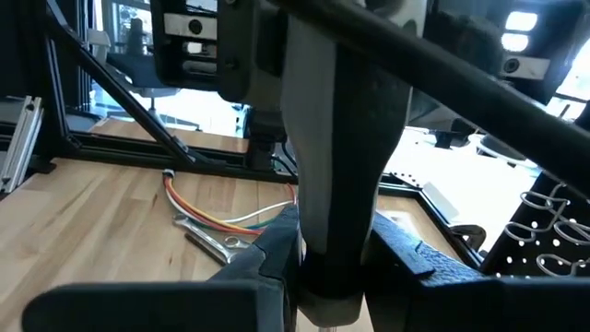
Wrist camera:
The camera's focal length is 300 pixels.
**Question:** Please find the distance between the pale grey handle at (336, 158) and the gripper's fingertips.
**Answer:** Around 4.4 centimeters to the pale grey handle at (336, 158).

